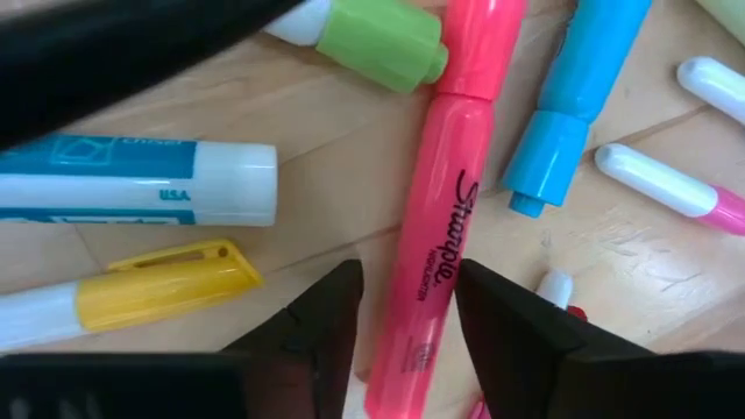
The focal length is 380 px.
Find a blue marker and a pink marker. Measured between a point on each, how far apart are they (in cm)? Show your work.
Blue marker: pixel (607, 21), depth ≈ 9.4 cm
Pink marker: pixel (482, 21), depth ≈ 8.5 cm
Gap across the image ≈ 3.5 cm
Depth gap = 9.4 − 8.5 = 0.9 cm
Straight-line distance = √(gap across the image² + depth gap²) = √(3.5² + 0.9²) = 3.6 cm
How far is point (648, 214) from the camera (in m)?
0.133
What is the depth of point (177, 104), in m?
0.084
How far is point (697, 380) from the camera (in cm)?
3.6
